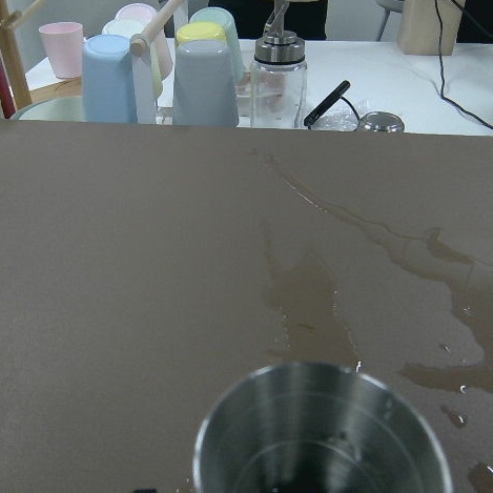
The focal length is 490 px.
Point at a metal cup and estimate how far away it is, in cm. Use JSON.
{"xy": [302, 427], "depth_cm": 11.8}
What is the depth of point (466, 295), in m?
0.290
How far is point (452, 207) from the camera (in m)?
0.363
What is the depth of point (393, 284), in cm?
29.9
